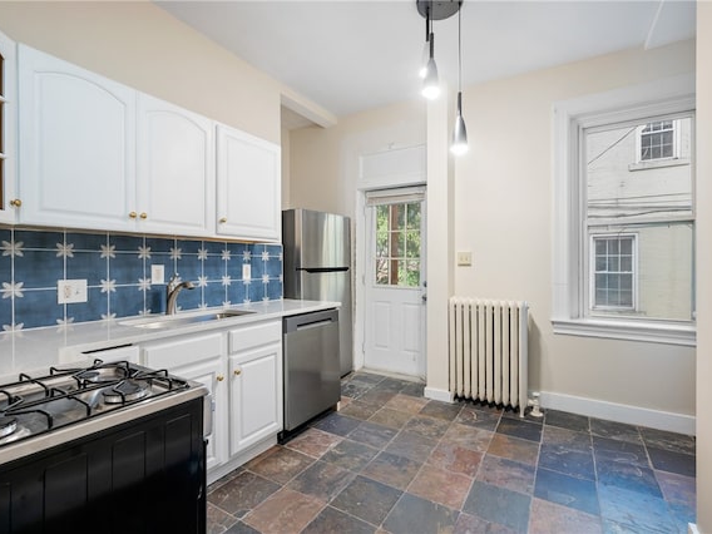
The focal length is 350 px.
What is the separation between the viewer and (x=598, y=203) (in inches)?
109

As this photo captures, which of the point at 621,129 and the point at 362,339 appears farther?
the point at 362,339

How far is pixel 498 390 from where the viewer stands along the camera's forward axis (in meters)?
2.78

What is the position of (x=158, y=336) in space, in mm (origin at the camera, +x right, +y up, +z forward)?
(-903, -320, 1631)

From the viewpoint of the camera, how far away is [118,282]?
201 centimetres

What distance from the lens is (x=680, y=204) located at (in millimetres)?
2501

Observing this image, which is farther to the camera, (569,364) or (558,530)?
(569,364)

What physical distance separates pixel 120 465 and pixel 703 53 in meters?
2.44

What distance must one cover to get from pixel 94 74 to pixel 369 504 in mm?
2482

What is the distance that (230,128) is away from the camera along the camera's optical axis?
2.32 metres

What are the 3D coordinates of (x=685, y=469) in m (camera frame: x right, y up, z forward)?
(1.90, -1.17, 1.94)

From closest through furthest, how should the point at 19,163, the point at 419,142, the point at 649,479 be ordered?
1. the point at 19,163
2. the point at 649,479
3. the point at 419,142

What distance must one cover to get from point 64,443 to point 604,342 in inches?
125

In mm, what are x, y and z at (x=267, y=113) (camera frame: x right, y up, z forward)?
(-745, 1304, 2987)

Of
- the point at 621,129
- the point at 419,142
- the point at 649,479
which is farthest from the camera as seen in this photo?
the point at 419,142

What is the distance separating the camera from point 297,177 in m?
4.23

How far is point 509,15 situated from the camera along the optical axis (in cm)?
220

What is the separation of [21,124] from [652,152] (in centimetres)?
383

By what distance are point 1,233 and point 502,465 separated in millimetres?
2829

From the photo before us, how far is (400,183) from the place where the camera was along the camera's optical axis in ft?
11.6

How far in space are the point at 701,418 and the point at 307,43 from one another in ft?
10.2

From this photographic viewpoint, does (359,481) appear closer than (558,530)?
No

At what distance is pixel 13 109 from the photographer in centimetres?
145
